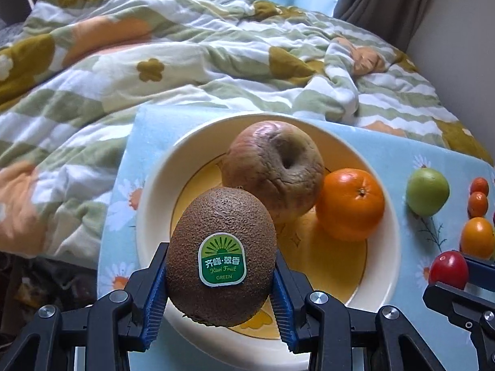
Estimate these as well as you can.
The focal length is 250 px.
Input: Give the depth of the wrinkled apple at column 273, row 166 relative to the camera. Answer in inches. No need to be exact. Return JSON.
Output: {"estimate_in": 6}
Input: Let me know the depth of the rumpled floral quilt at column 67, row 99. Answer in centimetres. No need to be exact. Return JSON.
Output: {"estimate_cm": 46}
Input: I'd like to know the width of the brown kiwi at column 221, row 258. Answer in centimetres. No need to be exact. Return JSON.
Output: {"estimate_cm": 4}
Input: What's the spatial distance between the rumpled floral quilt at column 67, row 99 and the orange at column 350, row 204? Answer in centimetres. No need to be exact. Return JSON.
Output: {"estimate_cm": 56}
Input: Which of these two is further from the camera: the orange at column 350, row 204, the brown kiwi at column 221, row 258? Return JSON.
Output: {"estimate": "orange"}
